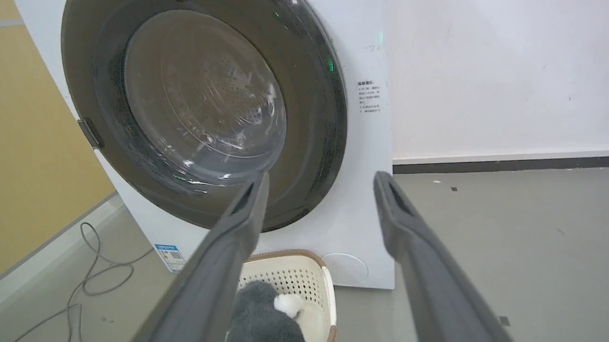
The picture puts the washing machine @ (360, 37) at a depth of 33 cm.
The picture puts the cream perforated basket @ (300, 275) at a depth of 59 cm.
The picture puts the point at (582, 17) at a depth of 63 cm.
